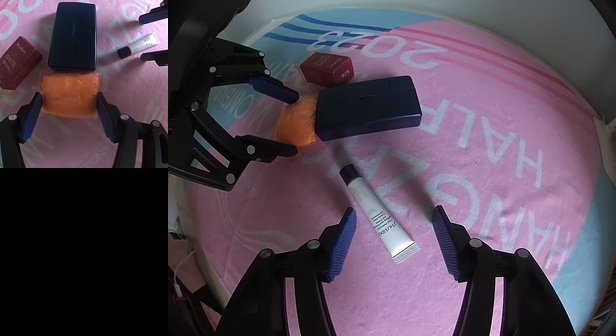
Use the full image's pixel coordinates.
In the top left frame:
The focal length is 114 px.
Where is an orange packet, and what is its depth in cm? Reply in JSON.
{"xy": [68, 93], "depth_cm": 10.9}
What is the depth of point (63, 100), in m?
0.109
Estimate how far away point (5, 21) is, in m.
0.159
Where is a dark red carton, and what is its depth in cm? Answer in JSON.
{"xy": [15, 64], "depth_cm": 11.2}
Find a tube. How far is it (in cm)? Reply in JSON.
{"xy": [140, 43], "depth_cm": 12.4}
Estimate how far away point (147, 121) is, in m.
0.112
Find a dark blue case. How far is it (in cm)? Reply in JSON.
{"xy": [74, 36], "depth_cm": 12.1}
